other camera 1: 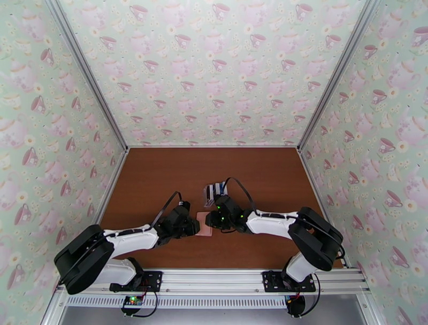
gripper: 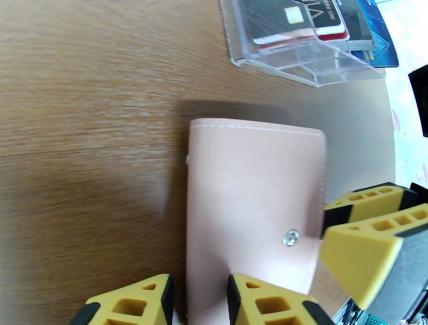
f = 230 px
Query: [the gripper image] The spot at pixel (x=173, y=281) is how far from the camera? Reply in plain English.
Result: The camera sees the spot at pixel (x=173, y=281) at a depth of 8.6cm.
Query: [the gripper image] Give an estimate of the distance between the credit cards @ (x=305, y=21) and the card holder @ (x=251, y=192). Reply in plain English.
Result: The card holder @ (x=251, y=192) lies at a distance from the credit cards @ (x=305, y=21) of about 9.2cm.
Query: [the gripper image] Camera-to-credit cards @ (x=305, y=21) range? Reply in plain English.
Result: Measured from the camera, the credit cards @ (x=305, y=21) are 8.8cm away.
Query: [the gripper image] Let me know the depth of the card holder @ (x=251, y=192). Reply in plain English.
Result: The estimated depth of the card holder @ (x=251, y=192) from the camera is 8.7cm.
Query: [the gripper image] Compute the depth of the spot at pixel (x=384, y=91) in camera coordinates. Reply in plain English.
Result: From the look of it, the spot at pixel (x=384, y=91) is 35.9cm from the camera.
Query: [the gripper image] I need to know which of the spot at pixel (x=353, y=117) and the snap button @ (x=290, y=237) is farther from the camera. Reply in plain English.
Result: Looking at the spot at pixel (x=353, y=117) and the snap button @ (x=290, y=237), the one further back is the spot at pixel (x=353, y=117).
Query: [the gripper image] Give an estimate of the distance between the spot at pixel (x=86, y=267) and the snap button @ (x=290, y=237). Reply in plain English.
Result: The direct distance between the spot at pixel (x=86, y=267) and the snap button @ (x=290, y=237) works out to 9.0cm.
